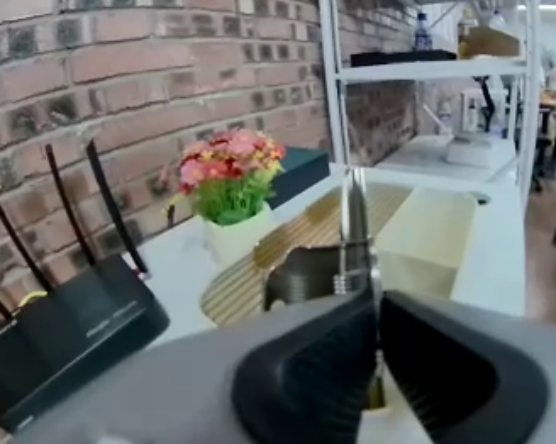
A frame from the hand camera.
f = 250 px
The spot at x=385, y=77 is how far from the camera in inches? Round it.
22

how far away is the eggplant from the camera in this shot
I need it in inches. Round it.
Eggplant not visible.

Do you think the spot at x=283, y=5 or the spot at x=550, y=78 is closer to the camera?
spot at x=283, y=5

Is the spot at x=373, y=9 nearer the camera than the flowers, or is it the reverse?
flowers

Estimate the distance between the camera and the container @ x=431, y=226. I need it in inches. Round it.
7

